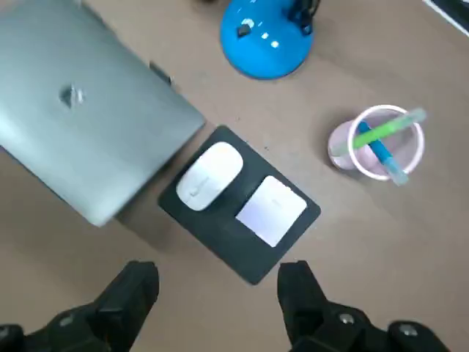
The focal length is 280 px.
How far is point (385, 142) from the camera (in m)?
0.358
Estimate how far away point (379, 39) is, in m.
0.403
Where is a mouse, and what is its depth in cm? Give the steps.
Position in the image: (210, 177)
Endpoints: (183, 203), (234, 148)
Span in pixels = √((234 − 183)² + (203 − 148)²) = 75 px
Real span ≈ 10.6 cm
Distance from the camera = focal length × real span ÷ span in pixels = 280 × 10.6 ÷ 75 = 39.6 cm
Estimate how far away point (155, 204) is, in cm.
42.2
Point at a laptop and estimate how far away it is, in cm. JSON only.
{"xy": [80, 109], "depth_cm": 35.6}
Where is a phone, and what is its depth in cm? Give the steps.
Position in the image: (271, 209)
Endpoints: (254, 232), (289, 187)
Span in pixels = √((289 − 254)² + (232 − 187)²) = 57 px
Real span ≈ 8.3 cm
Distance from the camera = focal length × real span ÷ span in pixels = 280 × 8.3 ÷ 57 = 40.8 cm
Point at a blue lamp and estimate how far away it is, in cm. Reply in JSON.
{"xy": [264, 36], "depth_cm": 39.7}
